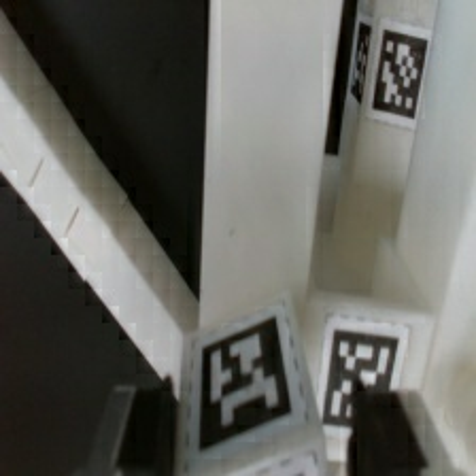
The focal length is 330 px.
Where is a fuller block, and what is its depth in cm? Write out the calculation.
Location: (249, 402)
Endpoints: (183, 387), (311, 387)
Size in pixels = 311 − 183 = 128 px
True size ≈ 2.9 cm
Depth = focal length × true size ÷ size in pixels = 330 × 2.9 ÷ 128 = 7.5 cm
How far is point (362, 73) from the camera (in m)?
0.16
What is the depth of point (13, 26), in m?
0.17
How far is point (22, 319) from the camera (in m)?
0.21
